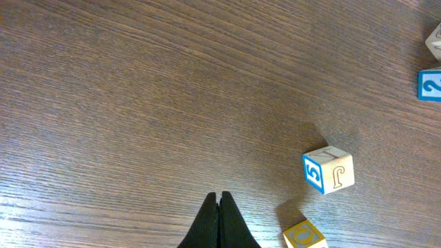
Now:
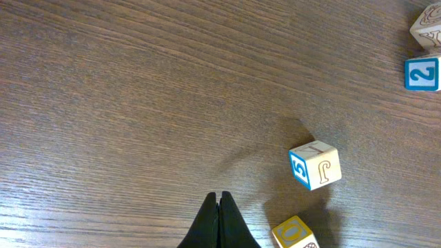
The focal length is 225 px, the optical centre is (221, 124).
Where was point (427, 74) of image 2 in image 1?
[440, 86]
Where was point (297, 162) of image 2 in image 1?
[311, 167]
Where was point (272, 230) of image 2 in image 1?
[283, 232]
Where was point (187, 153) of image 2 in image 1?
[205, 153]
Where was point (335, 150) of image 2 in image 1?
[349, 156]
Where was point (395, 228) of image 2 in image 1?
[400, 234]
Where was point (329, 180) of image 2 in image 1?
[342, 185]
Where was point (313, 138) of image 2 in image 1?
[327, 144]
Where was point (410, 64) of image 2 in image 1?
[424, 75]
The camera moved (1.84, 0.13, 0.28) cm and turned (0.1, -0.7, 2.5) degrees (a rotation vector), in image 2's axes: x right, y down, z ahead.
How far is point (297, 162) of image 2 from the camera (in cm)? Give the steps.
Match in image 1: (311, 167)
Lens distortion: small
Without the rotation = (311, 167) rotated by (-0.1, 0.7, -2.5) degrees = (316, 164)
Shift in x = 316 − 297 = 19 px
Pixels from centre = 316 − 221 = 95 px
Depth = (focal length × move right − pixels from centre × move ahead) / shift = (225 × 1.84 − 95 × 0.28) / 19 = (414 − 26.6) / 19 = 387.4 / 19 = 20.4 cm
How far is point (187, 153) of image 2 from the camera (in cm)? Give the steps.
Match in image 1: (205, 153)
Lens distortion: small
Without the rotation = (205, 153) rotated by (-0.1, 0.7, -2.5) degrees = (209, 154)
Shift in x = 209 − 187 = 22 px
Pixels from centre = 209 − 221 = -12 px
Depth = (focal length × move right − pixels from centre × move ahead) / shift = (225 × 1.84 − (-12) × 0.28) / 22 = (414 − (-3.36)) / 22 = 417.36 / 22 = 19.0 cm
